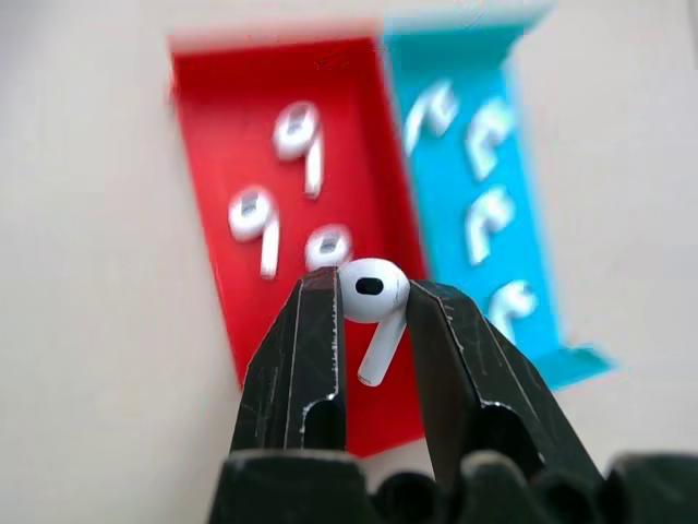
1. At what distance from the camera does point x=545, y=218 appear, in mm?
In camera coordinates, point x=545, y=218 has a depth of 197 millimeters.
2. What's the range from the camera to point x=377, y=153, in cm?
The z-distance from the camera to point x=377, y=153 is 16.5 centimeters.
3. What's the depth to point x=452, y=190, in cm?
The range from the camera to point x=452, y=190 is 18.3 centimeters.
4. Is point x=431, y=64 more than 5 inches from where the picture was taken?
yes
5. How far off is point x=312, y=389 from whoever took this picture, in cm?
The distance between the lens and point x=312, y=389 is 6.1 centimeters.
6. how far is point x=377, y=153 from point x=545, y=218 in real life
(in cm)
From point x=545, y=218 to point x=377, y=153 it is 8.9 centimeters.
